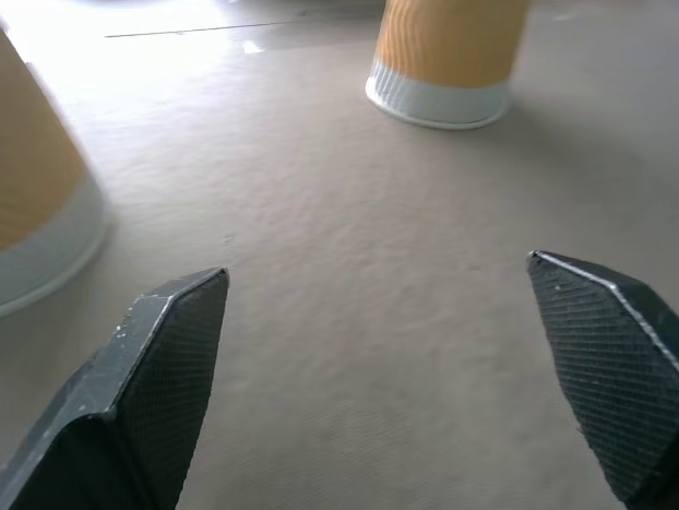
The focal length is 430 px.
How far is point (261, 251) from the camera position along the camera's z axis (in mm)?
132

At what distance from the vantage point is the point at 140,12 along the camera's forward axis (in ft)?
0.825

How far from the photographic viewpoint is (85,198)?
132mm

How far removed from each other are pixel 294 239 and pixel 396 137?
0.071 meters

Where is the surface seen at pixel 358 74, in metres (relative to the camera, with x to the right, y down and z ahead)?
(0.009, -0.088, 0.210)

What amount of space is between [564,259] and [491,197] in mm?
71

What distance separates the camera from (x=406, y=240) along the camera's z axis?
0.139 m

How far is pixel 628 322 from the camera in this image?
6.8 cm

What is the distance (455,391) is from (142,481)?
71mm

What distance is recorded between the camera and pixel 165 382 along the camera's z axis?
6.8 centimetres

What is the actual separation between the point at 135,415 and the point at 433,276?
3.59 inches

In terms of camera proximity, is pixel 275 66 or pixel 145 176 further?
pixel 275 66

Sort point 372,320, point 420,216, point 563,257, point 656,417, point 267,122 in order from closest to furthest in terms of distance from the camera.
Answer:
point 656,417 → point 563,257 → point 372,320 → point 420,216 → point 267,122

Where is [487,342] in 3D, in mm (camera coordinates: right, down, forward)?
(39, 23, 114)

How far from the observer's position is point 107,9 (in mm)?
250

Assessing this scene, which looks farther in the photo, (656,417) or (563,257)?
(563,257)

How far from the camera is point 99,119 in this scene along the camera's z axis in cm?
17.4

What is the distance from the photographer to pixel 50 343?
0.107 metres

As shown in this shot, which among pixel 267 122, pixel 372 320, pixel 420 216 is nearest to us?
pixel 372 320

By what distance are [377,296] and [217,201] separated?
0.064 m

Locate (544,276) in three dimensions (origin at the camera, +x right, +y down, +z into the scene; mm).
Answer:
(45, 5, 94)

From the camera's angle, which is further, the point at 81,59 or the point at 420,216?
the point at 81,59

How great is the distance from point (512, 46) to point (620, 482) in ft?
0.595
